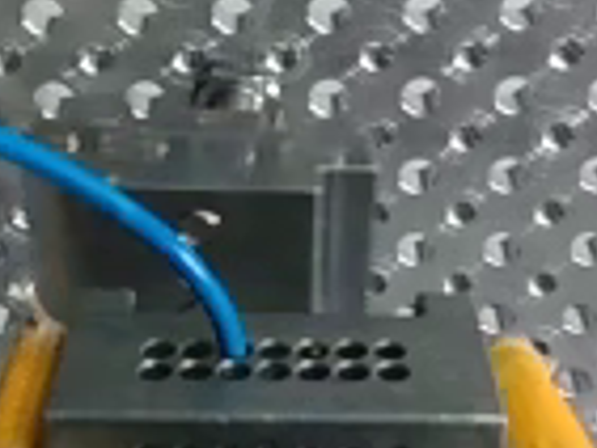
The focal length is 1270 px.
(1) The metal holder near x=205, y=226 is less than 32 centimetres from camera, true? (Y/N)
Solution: Y
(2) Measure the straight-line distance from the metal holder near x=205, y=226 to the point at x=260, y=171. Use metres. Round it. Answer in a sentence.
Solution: The actual distance between the metal holder near x=205, y=226 and the point at x=260, y=171 is close to 0.01 metres.
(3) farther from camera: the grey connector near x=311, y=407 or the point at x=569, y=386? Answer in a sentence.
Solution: Of the grey connector near x=311, y=407 and the point at x=569, y=386, the one with the larger depth is the point at x=569, y=386.
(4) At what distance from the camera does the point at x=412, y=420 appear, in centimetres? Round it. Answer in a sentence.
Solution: The camera sees the point at x=412, y=420 at a depth of 11 centimetres.
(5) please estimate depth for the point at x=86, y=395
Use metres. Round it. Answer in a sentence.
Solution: The camera sees the point at x=86, y=395 at a depth of 0.12 metres.
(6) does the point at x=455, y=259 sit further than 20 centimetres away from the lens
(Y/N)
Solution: Y
